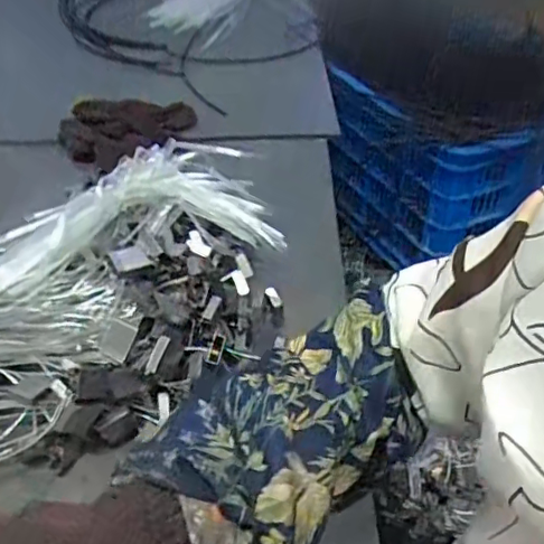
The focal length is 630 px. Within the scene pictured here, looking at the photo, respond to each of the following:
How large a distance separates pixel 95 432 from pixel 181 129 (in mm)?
473

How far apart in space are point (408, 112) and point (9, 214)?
2.044 feet

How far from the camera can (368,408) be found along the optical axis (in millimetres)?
348

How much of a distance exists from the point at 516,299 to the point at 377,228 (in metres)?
0.898

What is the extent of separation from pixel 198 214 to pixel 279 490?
0.385 metres

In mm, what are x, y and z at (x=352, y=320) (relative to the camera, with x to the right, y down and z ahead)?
(45, 27, 354)

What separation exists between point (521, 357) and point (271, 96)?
92.9 centimetres

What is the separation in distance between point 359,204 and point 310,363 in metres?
0.852

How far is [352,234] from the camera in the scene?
1.201m

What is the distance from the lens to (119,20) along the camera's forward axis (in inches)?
50.31

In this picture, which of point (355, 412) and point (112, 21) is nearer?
point (355, 412)

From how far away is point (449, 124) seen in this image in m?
0.911

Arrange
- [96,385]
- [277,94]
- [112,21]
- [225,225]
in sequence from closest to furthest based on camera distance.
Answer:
[96,385]
[225,225]
[277,94]
[112,21]

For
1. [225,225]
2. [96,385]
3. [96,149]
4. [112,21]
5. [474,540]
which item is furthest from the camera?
[112,21]

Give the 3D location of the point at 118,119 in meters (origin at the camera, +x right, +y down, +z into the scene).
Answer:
(-0.216, -0.215, 0.882)

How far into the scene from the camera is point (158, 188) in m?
0.659

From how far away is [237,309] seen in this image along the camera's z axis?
2.114 feet

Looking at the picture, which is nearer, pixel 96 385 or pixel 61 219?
pixel 96 385

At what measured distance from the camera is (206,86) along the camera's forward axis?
117.5cm

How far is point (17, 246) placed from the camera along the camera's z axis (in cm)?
68.1

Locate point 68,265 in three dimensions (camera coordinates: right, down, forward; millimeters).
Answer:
(-218, -7, 675)

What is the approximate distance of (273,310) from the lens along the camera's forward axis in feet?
2.189

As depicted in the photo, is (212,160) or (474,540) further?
(212,160)
